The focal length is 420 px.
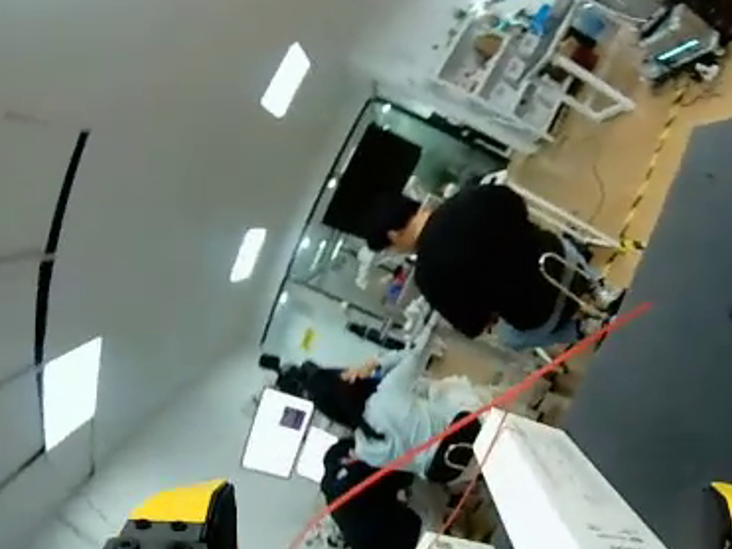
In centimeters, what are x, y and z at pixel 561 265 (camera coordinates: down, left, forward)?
(-4.1, -72.3, 143.3)

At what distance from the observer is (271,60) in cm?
302.0

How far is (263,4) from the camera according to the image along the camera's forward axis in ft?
7.882

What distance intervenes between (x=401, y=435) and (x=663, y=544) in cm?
121.4

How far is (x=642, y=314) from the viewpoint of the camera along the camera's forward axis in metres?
0.411

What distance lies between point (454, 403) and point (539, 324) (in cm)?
45.2

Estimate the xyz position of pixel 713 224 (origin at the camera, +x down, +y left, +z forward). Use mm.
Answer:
(-66, -372, 337)

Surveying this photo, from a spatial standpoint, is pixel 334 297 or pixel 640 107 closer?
pixel 640 107

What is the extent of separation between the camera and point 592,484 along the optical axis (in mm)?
325

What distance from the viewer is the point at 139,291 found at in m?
2.773

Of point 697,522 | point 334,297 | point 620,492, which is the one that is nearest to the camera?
point 697,522

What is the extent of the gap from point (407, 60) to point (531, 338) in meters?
3.853

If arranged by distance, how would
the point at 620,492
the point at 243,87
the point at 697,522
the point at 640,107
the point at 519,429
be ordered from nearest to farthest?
the point at 697,522 → the point at 620,492 → the point at 519,429 → the point at 640,107 → the point at 243,87

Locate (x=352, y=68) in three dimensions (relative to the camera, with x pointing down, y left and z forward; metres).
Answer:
(-2.431, 0.282, 4.540)

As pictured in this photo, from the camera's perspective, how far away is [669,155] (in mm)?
1676

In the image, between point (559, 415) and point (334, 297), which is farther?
point (334, 297)

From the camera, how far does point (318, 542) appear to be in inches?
85.69

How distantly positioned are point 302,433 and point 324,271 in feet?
10.091

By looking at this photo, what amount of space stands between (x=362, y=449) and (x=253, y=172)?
3.135 metres

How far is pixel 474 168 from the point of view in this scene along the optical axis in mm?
5118

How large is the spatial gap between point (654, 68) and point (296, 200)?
460.8 cm

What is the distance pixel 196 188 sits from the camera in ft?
9.933
